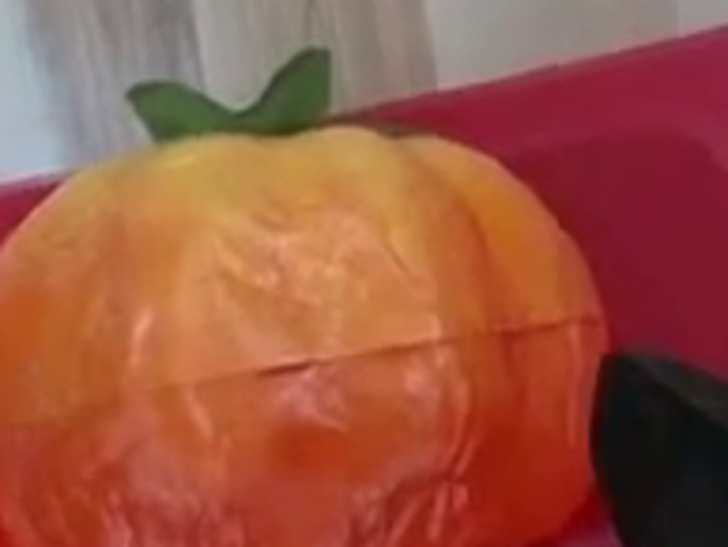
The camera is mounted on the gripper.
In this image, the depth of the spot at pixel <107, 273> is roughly 5 in.
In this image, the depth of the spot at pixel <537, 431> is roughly 6 in.
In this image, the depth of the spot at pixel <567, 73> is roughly 10 in.
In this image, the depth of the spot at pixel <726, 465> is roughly 4 in.
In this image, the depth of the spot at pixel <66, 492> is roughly 5 in.
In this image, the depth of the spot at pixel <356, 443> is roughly 5 in.
